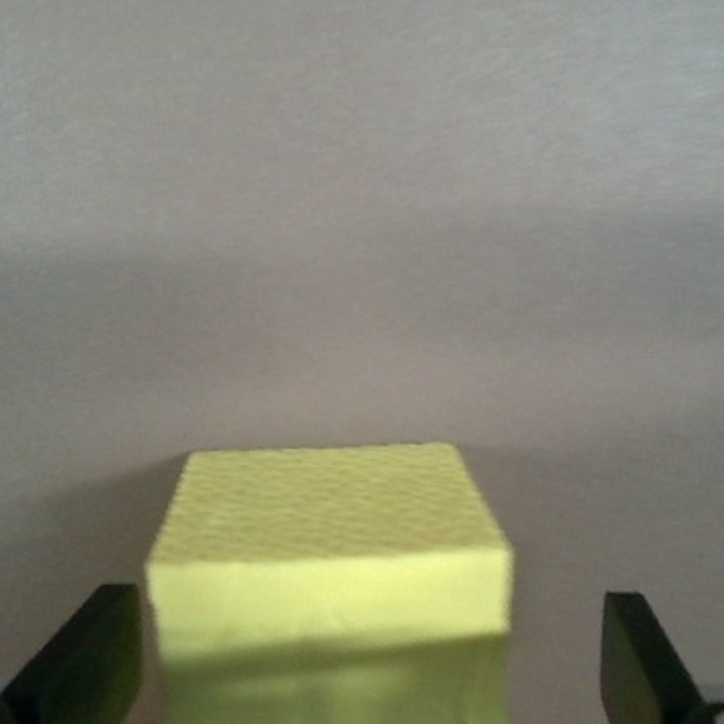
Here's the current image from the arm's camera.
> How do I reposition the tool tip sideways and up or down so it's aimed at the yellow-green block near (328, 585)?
left: 0.005 m, up: 0.025 m
